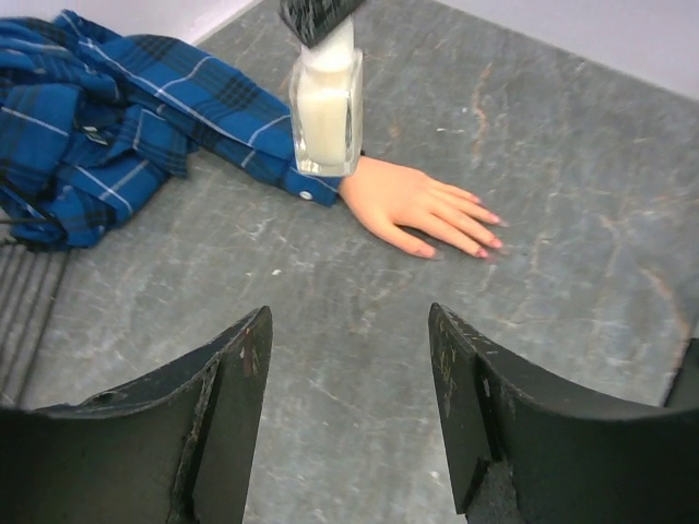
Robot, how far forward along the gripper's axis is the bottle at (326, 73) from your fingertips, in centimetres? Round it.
5
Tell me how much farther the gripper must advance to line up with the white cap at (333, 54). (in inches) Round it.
2
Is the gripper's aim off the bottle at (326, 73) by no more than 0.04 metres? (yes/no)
No
